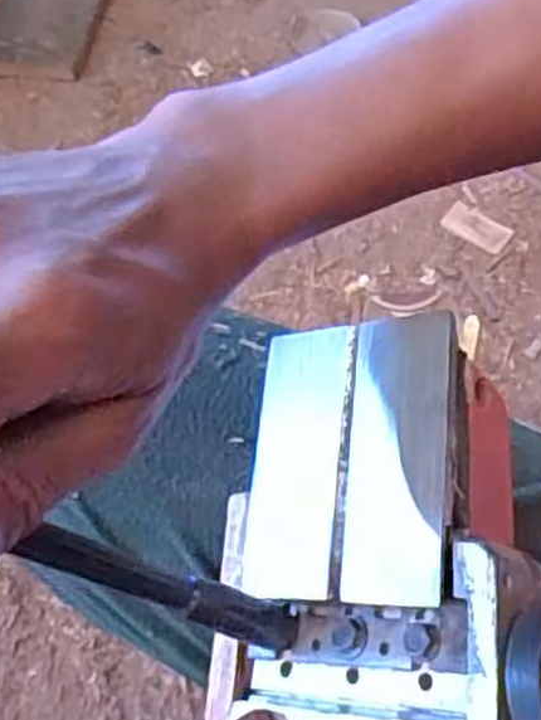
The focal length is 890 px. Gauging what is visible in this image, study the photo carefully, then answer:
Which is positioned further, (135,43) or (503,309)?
(135,43)

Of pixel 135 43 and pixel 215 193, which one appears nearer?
pixel 215 193

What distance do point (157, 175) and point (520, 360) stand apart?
63.5cm

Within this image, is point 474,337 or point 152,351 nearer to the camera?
point 152,351

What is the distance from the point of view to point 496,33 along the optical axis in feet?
0.854

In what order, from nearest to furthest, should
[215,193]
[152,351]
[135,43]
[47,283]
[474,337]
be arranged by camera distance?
[47,283] → [152,351] → [215,193] → [474,337] → [135,43]

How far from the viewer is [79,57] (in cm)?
100.8

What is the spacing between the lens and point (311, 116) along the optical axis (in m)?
0.246

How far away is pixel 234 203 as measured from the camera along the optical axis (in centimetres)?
23.0

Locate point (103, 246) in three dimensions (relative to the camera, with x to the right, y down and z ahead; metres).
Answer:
(-0.035, -0.024, 0.188)

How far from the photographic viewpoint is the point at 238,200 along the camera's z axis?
0.231 m

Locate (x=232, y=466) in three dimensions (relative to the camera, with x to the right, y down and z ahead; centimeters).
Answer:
(-1.4, 4.0, 34.6)

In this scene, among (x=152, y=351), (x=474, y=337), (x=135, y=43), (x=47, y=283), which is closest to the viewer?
(x=47, y=283)

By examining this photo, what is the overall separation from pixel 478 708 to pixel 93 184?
16.8cm

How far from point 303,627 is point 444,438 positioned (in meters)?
0.079

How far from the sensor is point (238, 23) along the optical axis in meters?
1.049

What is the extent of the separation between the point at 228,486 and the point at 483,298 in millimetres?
539

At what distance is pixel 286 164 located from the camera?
0.240 metres

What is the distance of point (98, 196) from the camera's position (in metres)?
0.208

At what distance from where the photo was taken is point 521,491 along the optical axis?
0.352m

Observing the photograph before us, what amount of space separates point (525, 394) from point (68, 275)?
668mm

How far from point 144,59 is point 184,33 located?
0.070 meters

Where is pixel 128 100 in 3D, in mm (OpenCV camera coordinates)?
(-159, -294, 991)
